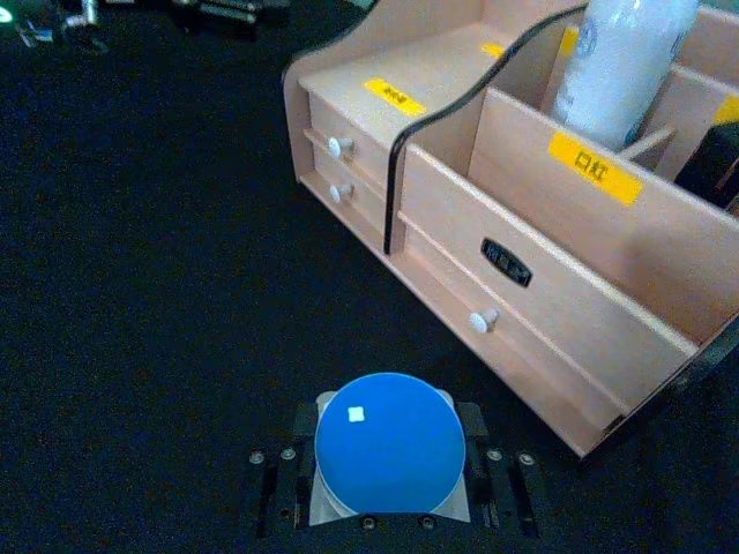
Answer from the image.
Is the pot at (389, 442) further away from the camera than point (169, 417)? no
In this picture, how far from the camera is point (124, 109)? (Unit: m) about 0.427 meters
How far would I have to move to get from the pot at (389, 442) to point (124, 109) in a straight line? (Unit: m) about 0.427 meters
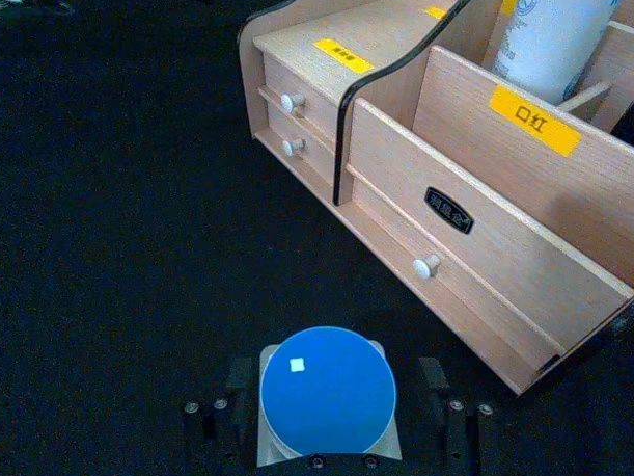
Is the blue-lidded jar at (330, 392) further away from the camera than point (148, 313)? no
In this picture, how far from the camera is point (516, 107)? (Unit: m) about 0.212 meters
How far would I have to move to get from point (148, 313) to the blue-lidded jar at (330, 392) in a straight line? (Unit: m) about 0.137 meters
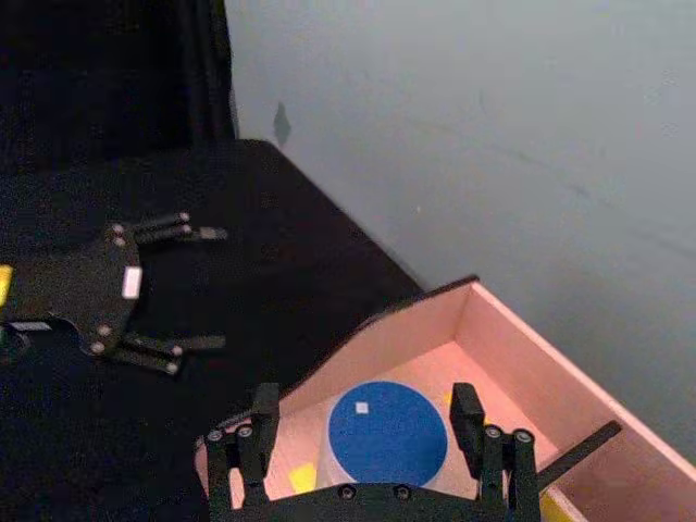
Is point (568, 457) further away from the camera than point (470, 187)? no
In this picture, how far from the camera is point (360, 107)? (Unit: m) about 0.483 meters
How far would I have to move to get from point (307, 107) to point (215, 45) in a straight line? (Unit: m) about 0.301 meters
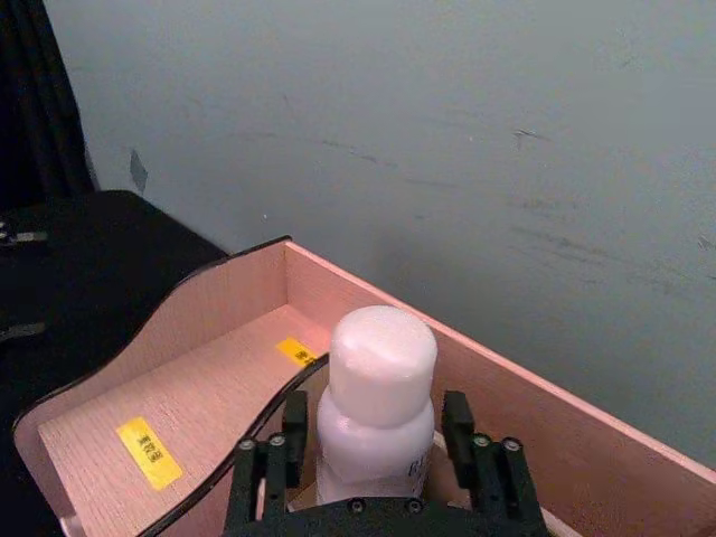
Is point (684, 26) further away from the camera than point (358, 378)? yes
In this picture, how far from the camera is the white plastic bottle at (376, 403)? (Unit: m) about 0.137 meters
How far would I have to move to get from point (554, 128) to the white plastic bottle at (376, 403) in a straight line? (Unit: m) about 0.199 meters
